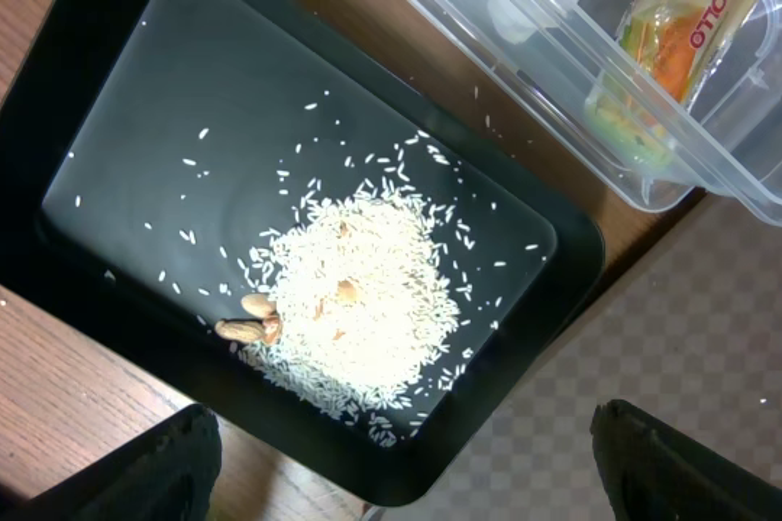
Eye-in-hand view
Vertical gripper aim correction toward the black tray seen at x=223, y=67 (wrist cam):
up
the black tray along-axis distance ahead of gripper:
0.19m
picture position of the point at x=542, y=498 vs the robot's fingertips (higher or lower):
lower
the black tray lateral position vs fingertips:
0.09m left
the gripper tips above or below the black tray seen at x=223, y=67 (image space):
below
